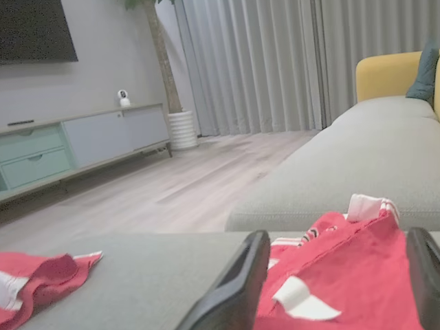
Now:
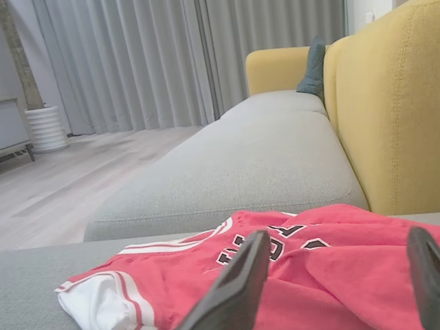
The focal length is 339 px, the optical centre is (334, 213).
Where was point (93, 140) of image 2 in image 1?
[218, 141]
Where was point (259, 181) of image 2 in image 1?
[383, 186]
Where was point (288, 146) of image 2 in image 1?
[407, 152]
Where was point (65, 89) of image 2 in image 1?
[198, 95]
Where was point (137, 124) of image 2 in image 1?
[254, 127]
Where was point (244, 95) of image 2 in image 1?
[351, 100]
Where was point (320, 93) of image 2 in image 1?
[430, 99]
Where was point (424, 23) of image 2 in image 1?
out of view
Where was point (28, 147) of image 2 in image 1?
[167, 145]
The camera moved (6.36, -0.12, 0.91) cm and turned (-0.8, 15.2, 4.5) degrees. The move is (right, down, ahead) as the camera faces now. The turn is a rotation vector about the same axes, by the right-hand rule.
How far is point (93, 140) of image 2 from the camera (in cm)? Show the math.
Same point in image 1: (218, 141)
Lens distortion: small
Corrected for the turn = (218, 141) rotated by (0.8, -15.2, -4.5) degrees = (97, 140)
Shift in x = 97 - 93 = 4 px, too small to triangulate
Depth by eye ≈ 326.2 cm
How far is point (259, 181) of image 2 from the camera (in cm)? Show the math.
Same point in image 1: (383, 186)
Lens distortion: small
Corrected for the turn = (383, 186) rotated by (0.8, -15.2, -4.5) degrees = (290, 181)
Shift in x = 290 - 259 = 31 px
Pixels from centre = 290 - 334 = -44 px
Depth = (focal length · move right - pixels from centre · move ahead) / shift = (339 · 6.36 - (-44) · 0.91) / 31 = (2156.04 - (-40.04)) / 31 = 2196.08 / 31 = 70.8 cm
